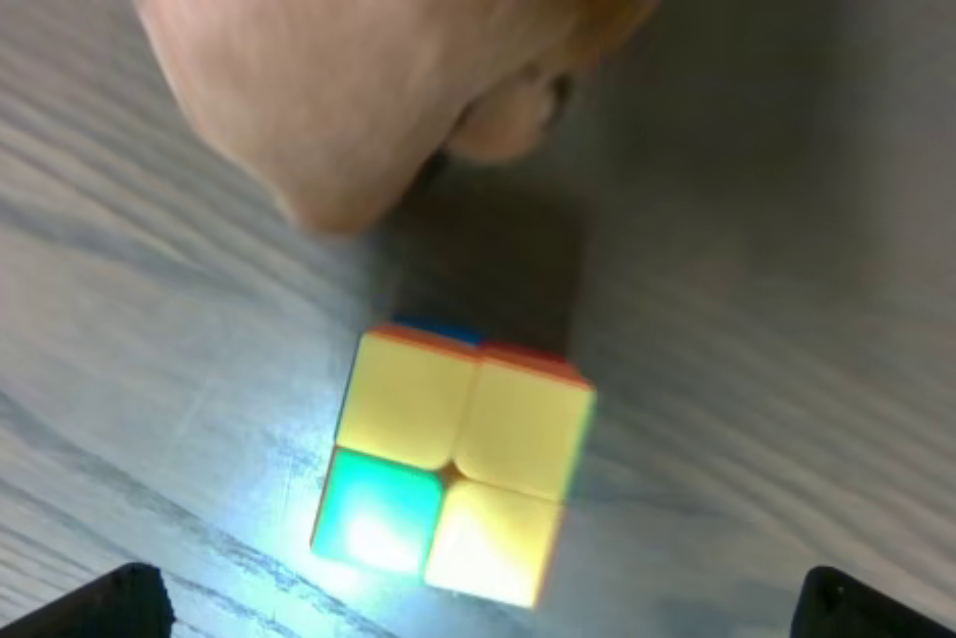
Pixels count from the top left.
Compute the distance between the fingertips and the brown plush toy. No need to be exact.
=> 85mm
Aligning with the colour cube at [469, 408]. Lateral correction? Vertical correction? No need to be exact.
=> right: 0mm / up: 6mm
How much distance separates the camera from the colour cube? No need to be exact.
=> 134mm
